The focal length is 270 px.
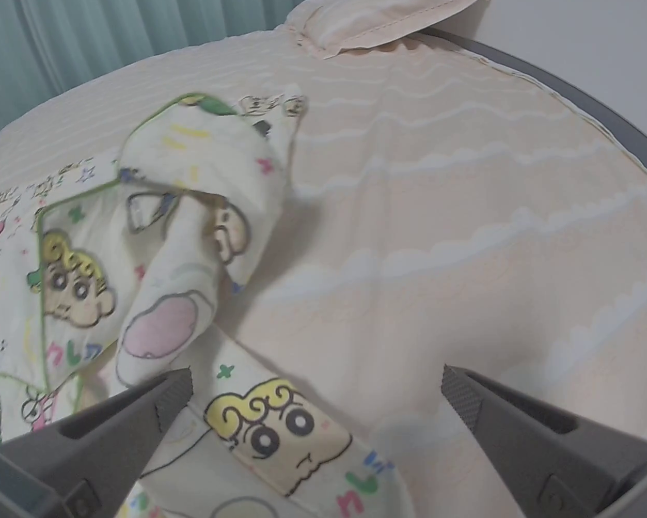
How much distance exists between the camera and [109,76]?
27.80 inches

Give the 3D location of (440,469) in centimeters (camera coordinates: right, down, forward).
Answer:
(4.5, 8.0, 8.3)

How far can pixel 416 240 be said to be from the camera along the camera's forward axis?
5.89 inches

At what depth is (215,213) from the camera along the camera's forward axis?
0.109m

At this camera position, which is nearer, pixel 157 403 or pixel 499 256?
pixel 157 403

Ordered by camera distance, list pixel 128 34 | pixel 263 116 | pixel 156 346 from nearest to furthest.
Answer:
pixel 156 346 < pixel 263 116 < pixel 128 34

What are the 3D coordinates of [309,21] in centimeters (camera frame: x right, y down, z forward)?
(-2.8, -56.0, 49.7)

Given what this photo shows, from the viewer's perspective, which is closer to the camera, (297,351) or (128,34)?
(297,351)

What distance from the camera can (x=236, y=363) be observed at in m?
0.106

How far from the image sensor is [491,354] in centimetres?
10.7

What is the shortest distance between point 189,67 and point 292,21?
47.5cm

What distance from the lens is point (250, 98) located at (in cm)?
26.9

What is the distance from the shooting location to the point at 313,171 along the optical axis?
0.193m

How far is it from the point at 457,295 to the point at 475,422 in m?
0.069

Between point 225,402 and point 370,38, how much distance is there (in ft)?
1.998

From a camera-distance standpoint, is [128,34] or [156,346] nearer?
[156,346]

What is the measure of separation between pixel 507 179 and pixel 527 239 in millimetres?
59

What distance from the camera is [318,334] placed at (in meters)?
0.120

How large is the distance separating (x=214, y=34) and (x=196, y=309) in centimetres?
153.0

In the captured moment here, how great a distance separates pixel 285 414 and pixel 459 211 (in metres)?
0.149

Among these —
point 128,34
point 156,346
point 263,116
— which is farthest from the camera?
point 128,34

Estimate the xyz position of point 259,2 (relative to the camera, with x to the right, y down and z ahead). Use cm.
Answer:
(-29.8, -123.7, 94.3)

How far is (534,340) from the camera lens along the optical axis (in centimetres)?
10.8
